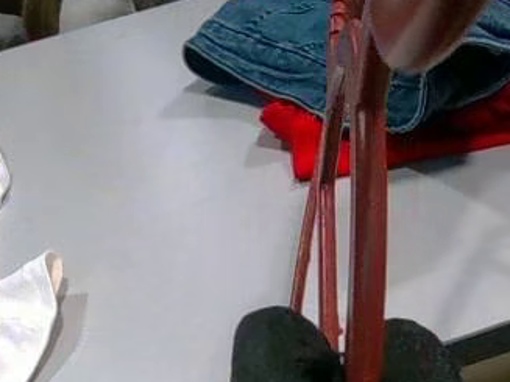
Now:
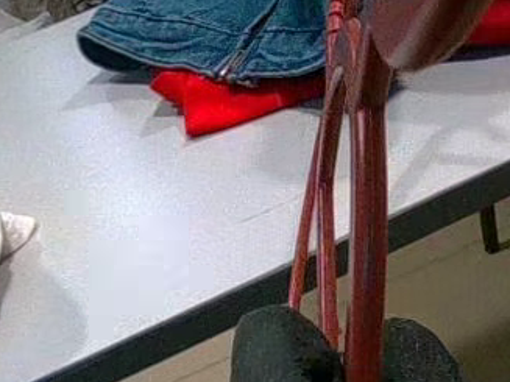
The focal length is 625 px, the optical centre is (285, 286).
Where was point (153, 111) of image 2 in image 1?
[255, 139]
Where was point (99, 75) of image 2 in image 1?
[195, 83]
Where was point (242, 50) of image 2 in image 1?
hidden
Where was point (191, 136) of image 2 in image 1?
[297, 180]
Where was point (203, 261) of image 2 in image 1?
hidden
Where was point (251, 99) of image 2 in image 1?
hidden
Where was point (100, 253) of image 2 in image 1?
[205, 300]
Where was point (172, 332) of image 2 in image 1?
out of view
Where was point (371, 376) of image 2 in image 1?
on the gripper
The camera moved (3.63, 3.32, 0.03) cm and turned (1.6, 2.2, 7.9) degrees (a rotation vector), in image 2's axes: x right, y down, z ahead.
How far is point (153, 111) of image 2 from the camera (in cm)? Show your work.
In image 1: (255, 139)
Lens distortion: small
With the camera's turn undone = (255, 139) rotated by (-1.6, -2.2, -7.9) degrees = (213, 164)
Parallax in x = 213 - 153 = 60 px
Pixels from centre = 213 - 285 = -72 px
Depth = (focal length × move right - pixels from centre × move ahead) / parallax = (625 × 3.63 - (-72) × 0.03) / 60 = (2268.75 - (-2.16)) / 60 = 2270.91 / 60 = 37.8 cm
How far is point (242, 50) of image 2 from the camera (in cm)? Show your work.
In image 1: hidden, so can't triangulate
Depth ≈ 34.3 cm
